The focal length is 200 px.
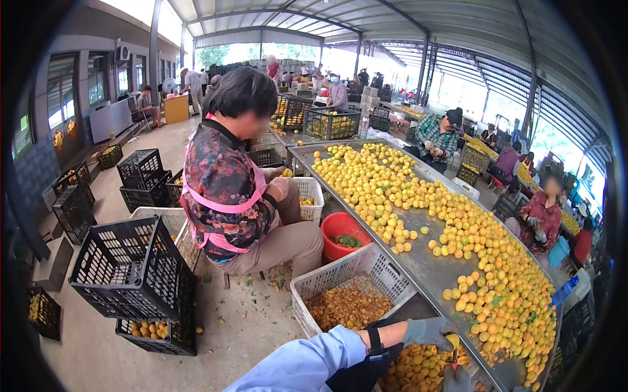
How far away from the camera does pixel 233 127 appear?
0.584 m

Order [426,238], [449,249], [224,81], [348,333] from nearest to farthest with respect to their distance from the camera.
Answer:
[348,333] < [224,81] < [449,249] < [426,238]

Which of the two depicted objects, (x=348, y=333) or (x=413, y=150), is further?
(x=413, y=150)

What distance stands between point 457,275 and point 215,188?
0.998 m

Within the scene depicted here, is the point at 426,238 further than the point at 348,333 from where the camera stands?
Yes

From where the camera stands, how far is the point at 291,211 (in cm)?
109.1

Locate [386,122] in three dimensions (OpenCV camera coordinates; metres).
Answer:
(1.556, -1.796, 3.758)

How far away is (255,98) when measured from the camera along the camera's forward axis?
54.2cm

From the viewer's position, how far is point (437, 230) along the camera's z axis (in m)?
0.944

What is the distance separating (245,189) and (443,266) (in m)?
0.863

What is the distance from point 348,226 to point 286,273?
1.578 ft

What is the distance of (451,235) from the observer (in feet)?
2.809

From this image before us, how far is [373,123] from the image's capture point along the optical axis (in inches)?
160.77

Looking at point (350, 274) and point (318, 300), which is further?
point (350, 274)

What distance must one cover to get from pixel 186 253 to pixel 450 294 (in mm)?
1330

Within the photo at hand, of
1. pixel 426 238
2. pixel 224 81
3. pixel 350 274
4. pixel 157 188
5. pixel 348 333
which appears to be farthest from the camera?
pixel 157 188

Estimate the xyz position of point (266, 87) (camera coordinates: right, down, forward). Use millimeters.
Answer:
(-147, -385, 545)

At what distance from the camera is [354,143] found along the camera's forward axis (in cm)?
172.5

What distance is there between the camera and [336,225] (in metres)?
1.240

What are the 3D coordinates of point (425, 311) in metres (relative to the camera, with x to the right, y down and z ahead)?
(0.666, 0.612, 0.943)

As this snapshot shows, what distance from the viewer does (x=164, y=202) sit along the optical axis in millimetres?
1393

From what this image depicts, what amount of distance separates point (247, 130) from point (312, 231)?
0.444 meters

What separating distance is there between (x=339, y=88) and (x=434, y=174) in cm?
239.1
